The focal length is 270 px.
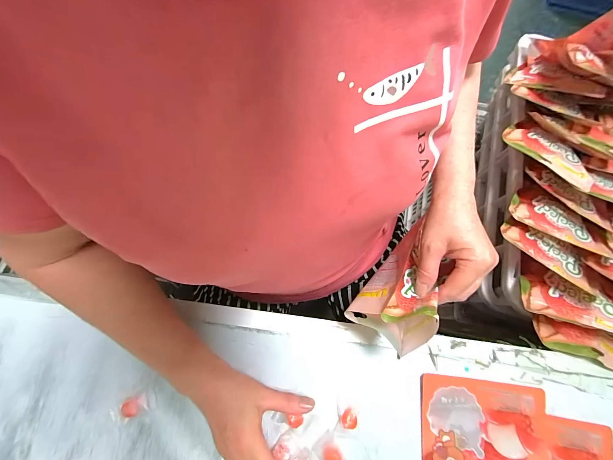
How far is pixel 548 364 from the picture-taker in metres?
0.38

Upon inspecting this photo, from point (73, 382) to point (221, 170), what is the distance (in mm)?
388

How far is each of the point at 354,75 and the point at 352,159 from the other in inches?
2.20

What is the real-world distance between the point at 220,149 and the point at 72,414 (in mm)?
411

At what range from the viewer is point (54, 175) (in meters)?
0.15

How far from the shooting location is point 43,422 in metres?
0.34

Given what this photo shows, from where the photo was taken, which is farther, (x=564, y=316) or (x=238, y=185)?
(x=564, y=316)

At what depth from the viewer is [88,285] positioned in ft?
0.89

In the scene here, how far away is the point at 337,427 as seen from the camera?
0.35 m

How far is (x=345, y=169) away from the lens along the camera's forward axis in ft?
0.67

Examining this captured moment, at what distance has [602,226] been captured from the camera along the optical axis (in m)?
0.45

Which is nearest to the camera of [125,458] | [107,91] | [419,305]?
[107,91]

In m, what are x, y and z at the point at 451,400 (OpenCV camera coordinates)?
(0.191, 0.223, 0.355)

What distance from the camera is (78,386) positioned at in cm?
35.1

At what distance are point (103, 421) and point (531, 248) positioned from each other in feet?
2.10

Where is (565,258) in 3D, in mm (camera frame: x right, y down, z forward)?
(401, 44, 420)

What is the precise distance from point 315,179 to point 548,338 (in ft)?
1.44

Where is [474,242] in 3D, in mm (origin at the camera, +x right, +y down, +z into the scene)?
(171, 13, 276)

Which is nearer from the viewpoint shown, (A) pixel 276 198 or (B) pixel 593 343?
(A) pixel 276 198

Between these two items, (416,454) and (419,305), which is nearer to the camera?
(419,305)

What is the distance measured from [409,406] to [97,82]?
442 millimetres

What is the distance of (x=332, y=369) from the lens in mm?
367

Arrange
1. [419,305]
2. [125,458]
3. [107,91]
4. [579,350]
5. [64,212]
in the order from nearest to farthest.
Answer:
[107,91]
[64,212]
[419,305]
[125,458]
[579,350]
